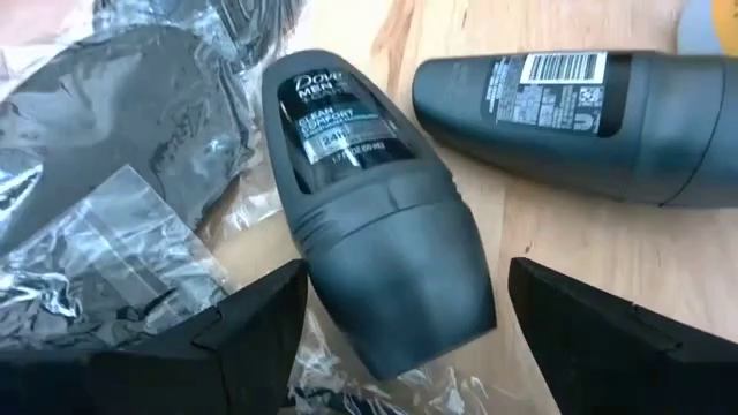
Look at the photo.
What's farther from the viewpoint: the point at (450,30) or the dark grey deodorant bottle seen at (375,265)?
The point at (450,30)
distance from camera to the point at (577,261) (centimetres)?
Around 12.6 centimetres
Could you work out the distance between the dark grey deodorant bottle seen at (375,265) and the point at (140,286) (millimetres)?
Around 75 millimetres
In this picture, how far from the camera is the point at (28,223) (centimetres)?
Around 11.6 centimetres
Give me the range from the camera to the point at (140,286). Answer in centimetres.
Around 11.1 centimetres
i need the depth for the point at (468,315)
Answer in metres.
Around 0.087 metres
